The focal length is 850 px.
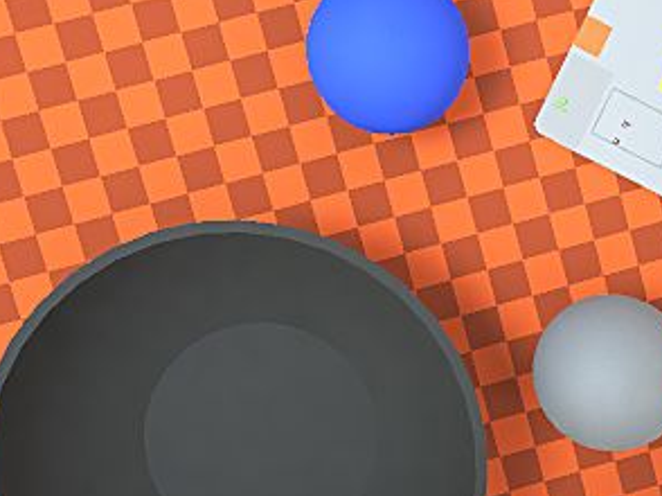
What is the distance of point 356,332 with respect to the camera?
0.794 feet

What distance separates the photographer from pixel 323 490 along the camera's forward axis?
251 mm

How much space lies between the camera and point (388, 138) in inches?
9.84

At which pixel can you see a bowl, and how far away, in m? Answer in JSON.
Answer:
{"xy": [221, 440], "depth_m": 0.253}

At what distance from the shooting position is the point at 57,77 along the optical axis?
0.850ft

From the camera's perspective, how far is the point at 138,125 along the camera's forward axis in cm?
25.7

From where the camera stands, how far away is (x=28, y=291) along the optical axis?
0.858ft

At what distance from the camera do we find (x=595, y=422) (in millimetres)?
208

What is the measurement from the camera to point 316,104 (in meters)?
0.252

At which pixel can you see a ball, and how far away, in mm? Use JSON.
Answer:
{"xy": [611, 373], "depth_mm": 204}
